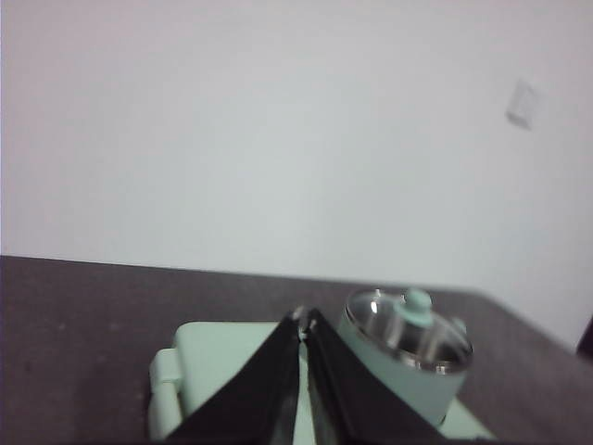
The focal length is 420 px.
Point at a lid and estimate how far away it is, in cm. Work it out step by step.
Location: (400, 324)
Edges: (363, 290), (465, 368)
Size in the image = √((465 − 363)² + (368 − 290)²) = 128 px
Physical size ≈ 15.4 cm
Distance = focal length × physical size / size in the image = 420 × 15.4 / 128 = 50.5 cm
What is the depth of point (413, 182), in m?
0.967
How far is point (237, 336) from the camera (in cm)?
48.4
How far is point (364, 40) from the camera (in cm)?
79.5
